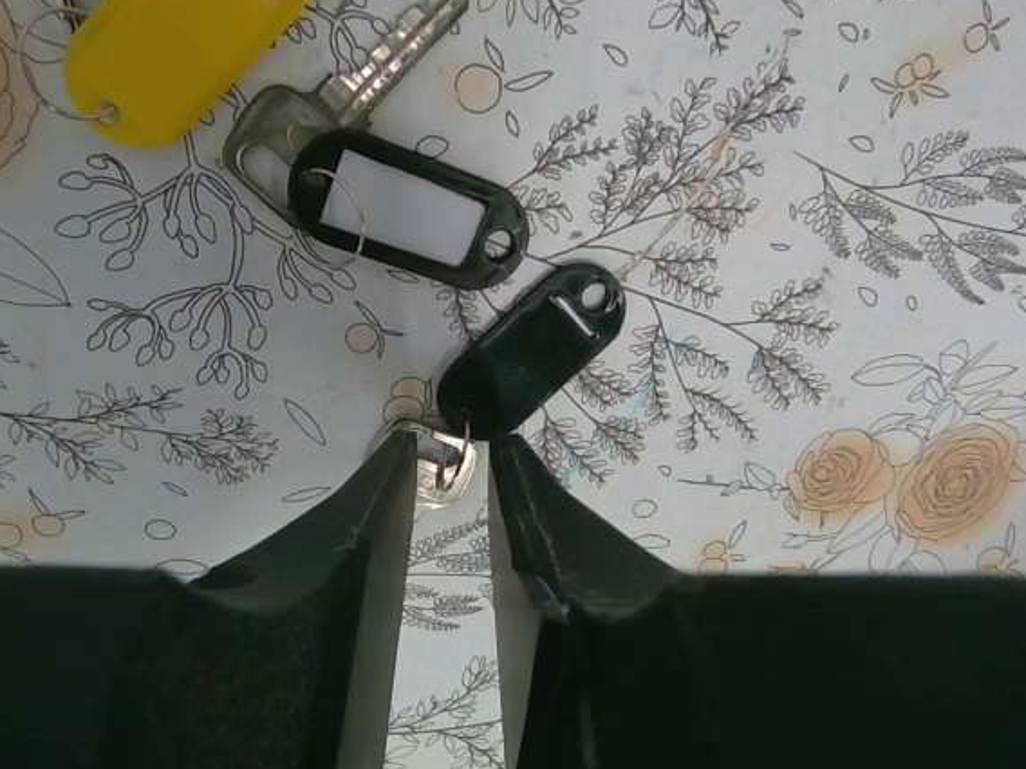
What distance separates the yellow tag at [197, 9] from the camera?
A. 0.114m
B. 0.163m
A
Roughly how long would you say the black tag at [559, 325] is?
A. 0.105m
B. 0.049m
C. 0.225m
B
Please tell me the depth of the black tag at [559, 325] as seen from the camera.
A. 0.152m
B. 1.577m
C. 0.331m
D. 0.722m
A
